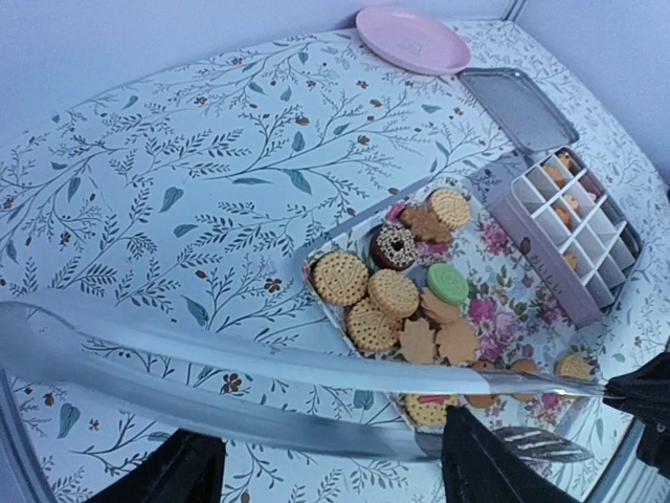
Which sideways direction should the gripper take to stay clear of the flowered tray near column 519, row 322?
Left.
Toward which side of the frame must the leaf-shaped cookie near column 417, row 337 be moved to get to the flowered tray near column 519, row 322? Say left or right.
Right.
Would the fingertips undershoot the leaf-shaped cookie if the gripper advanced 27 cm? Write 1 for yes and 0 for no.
0
